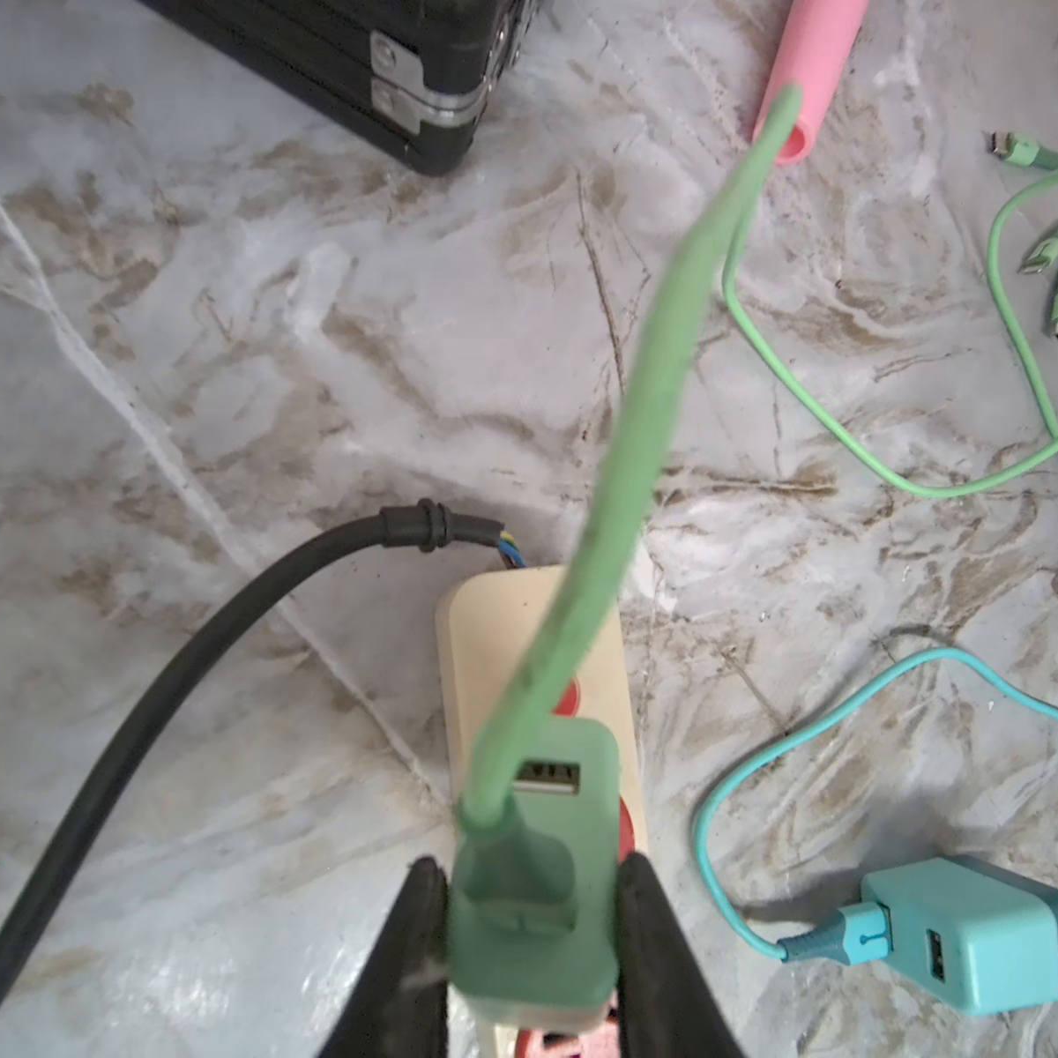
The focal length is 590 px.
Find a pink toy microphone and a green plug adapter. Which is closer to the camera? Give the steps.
Pink toy microphone: pixel (815, 60), depth ≈ 20.9 cm
Green plug adapter: pixel (533, 957), depth ≈ 7.2 cm
Comparison: 7.2 < 20.9
Answer: green plug adapter
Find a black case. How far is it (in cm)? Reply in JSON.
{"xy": [398, 68], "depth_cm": 15.4}
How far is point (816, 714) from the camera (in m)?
0.205
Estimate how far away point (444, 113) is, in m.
0.163
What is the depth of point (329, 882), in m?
0.159
